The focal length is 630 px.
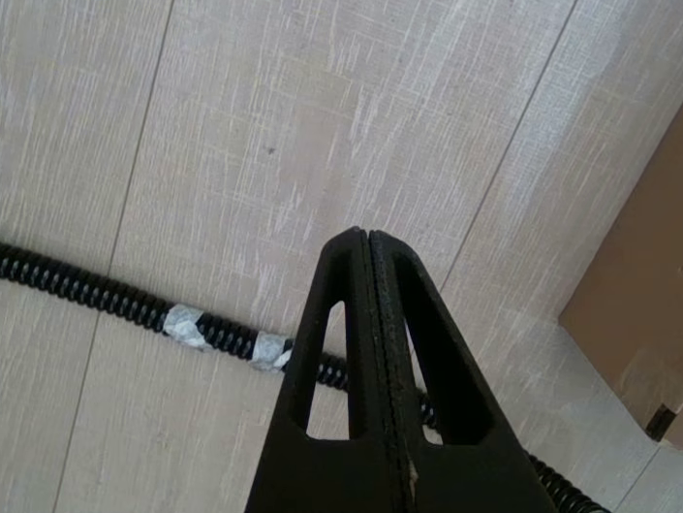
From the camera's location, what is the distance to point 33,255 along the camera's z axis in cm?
39.1

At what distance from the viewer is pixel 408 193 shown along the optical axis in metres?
0.388

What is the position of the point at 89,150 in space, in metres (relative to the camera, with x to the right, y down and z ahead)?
(-0.152, -0.063, 0.373)

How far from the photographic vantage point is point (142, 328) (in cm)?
41.8

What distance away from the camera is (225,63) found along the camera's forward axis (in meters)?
0.356

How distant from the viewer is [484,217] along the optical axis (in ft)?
1.299

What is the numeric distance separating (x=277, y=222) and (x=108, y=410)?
19.1 centimetres

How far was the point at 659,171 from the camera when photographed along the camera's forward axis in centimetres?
37.2

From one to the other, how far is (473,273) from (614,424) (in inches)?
6.53

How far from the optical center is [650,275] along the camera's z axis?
0.350m

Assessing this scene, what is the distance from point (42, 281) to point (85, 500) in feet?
0.632

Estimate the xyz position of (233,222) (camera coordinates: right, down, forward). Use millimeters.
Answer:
(-68, -21, 392)

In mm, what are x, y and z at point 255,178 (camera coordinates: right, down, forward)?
(-53, -47, 383)

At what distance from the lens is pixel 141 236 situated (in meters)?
0.394

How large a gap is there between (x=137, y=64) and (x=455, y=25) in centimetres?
17.9

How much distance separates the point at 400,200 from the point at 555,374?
0.559ft

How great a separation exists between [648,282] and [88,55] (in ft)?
1.101

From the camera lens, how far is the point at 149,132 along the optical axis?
37.0 cm
